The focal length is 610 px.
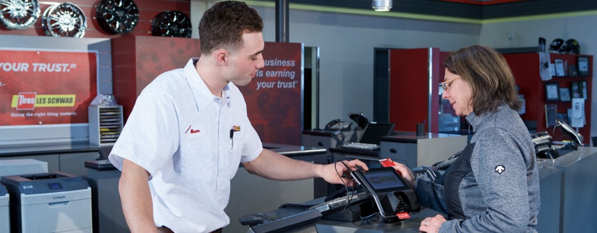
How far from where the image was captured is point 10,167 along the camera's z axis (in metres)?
3.84

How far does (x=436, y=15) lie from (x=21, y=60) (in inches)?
312

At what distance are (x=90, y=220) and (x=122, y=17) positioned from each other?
401 centimetres

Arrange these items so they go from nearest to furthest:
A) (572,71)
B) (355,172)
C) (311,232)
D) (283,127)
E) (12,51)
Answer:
(311,232)
(355,172)
(12,51)
(283,127)
(572,71)

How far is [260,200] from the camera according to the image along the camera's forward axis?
4027mm

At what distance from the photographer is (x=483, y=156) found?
5.79ft

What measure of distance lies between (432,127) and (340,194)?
276 inches

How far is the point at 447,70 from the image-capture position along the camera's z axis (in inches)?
77.7

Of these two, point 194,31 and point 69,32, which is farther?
point 194,31

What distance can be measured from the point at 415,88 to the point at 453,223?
24.2ft

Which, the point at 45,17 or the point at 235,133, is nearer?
the point at 235,133

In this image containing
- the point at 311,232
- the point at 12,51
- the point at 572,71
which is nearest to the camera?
the point at 311,232

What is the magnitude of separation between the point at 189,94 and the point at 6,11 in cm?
513

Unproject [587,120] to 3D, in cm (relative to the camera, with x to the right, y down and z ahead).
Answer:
(517, 8, 1082)

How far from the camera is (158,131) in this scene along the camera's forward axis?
5.29 feet

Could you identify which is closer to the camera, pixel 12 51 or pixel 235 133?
pixel 235 133

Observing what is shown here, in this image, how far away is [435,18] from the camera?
11.6 meters

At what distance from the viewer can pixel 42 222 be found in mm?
3305

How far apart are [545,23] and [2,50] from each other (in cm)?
951

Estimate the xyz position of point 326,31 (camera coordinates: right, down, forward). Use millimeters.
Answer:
(473, -1420, 10133)

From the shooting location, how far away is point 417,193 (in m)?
2.28

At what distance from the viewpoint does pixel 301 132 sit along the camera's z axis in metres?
7.40

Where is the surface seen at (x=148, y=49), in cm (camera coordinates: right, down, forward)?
(-151, -68, 610)
